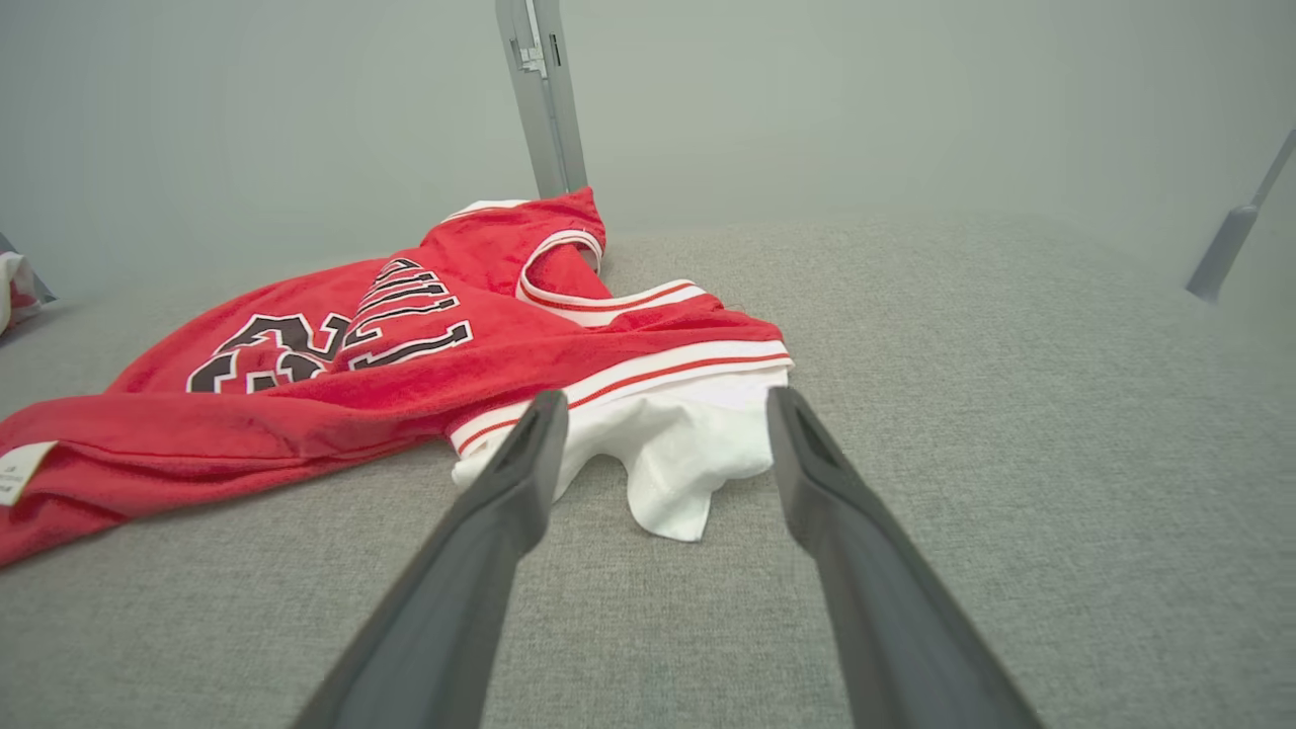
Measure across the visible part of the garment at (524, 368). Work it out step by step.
True size: about 35.9 cm
Edge pixels: (112, 384), (792, 359)
Size in pixels = sqrt((792 - 112)^2 + (384 - 359)^2) = 680 px
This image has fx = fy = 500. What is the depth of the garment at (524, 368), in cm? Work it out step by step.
Depth = focal length * true size / size in pixels = 500 * 35.9 / 680 = 26.4 cm
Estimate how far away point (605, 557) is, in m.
0.183
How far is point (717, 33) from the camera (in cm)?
59.8
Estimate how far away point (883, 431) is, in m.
0.218
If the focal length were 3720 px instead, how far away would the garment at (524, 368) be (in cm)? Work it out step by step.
Depth = focal length * true size / size in pixels = 3720 * 35.9 / 680 = 196.4 cm
